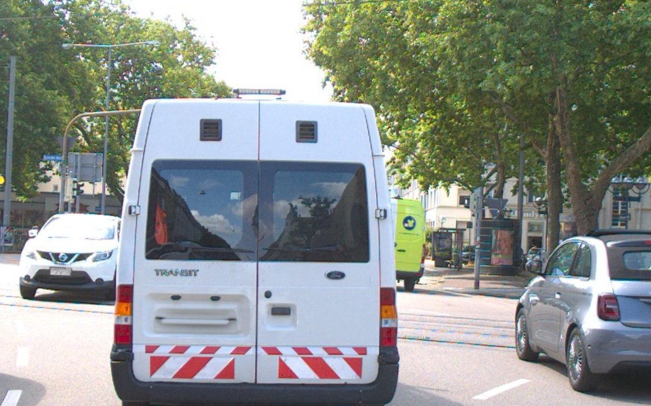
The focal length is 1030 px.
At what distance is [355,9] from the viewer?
3560 cm

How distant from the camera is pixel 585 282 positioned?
9.94 metres

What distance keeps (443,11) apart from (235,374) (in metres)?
27.7

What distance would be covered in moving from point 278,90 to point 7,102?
46.6m

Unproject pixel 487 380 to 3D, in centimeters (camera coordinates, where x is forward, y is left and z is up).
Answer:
(1044, -164, -172)

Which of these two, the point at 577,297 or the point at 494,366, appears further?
the point at 494,366

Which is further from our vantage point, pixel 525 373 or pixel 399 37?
pixel 399 37

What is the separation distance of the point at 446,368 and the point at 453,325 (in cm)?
520

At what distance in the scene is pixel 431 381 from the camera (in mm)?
10277

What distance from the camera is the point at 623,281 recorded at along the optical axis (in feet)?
32.1

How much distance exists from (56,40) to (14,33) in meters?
6.39

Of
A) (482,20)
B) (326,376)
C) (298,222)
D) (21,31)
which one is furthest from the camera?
(21,31)

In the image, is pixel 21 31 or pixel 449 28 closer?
pixel 449 28

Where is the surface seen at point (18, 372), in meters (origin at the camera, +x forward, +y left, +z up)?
(10.19, 3.09, -1.63)

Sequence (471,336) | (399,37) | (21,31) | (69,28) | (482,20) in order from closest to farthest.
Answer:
(471,336), (482,20), (399,37), (21,31), (69,28)

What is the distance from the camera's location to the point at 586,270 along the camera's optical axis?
1069 cm

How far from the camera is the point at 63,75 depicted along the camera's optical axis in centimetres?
5908

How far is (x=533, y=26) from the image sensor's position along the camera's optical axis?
32187mm

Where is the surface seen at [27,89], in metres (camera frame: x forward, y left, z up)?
(52.41, 15.32, 5.57)

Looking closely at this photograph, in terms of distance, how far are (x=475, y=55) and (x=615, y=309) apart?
26144 mm

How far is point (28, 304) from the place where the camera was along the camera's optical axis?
17.4m

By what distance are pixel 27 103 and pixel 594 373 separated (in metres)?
46.2

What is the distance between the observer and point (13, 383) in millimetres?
9297
